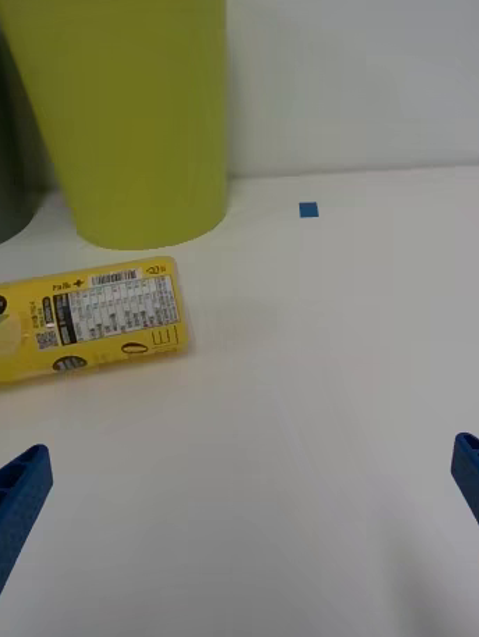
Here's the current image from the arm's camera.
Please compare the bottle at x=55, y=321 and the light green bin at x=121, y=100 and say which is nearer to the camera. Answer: the bottle
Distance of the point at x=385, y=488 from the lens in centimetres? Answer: 27.5 centimetres
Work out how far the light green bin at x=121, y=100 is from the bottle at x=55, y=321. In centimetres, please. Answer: 19.6 centimetres
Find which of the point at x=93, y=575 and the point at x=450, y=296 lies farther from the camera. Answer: the point at x=450, y=296
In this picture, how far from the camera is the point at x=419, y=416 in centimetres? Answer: 31.4 centimetres
